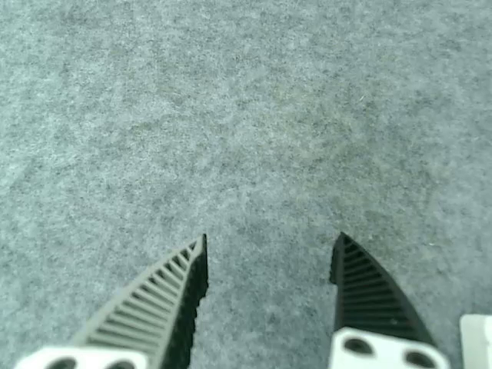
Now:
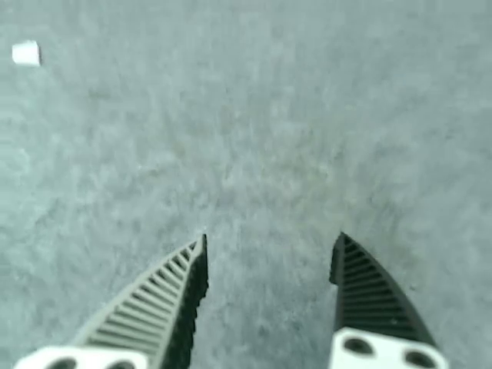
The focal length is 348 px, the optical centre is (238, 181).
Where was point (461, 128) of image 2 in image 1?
out of view
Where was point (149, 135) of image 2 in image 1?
[138, 76]
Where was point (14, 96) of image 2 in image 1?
out of view
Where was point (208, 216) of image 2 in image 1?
[212, 182]
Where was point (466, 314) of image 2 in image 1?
out of view
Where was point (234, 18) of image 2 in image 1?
out of view
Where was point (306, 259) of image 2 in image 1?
[324, 235]
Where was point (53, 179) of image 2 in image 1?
[26, 131]
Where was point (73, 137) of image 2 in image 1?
[45, 76]
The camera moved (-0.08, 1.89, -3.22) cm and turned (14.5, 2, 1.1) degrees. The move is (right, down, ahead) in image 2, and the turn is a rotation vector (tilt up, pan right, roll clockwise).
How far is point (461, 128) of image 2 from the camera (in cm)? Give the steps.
Same point in image 1: out of view, so can't triangulate
Depth by eye ≈ 19.3 cm
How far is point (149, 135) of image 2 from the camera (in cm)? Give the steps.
Same point in image 1: (138, 76)
Lens distortion: small
With the camera's turn undone = (138, 76) rotated by (-14.5, -2, -1.1) degrees = (128, 168)
Shift in y = 168 - 135 = 33 px
Pixels from centre = 168 - 181 = -13 px
Depth = (focal length * move down - pixels from centre * move ahead) / shift = (348 * 1.89 - (-13) * (-3.22)) / 33 = (657.72 - 41.86) / 33 = 615.86 / 33 = 18.7 cm
